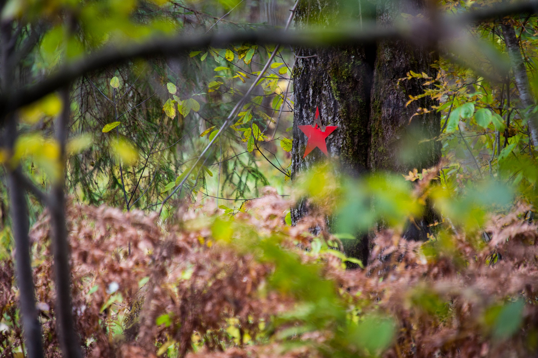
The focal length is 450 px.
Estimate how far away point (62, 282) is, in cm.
67.4
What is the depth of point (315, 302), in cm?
69.9
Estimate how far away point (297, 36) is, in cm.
56.2
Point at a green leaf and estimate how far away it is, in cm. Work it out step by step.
Position in the image: (509, 319)
Opposite edges: (497, 338), (521, 299)
Apparent span = sqrt((521 - 497)**2 + (338 - 299)**2) = 46 px
Actual span ~ 6.0 cm
Depth = focal length * actual span / apparent span = 450 * 6.0 / 46 = 58.7 cm
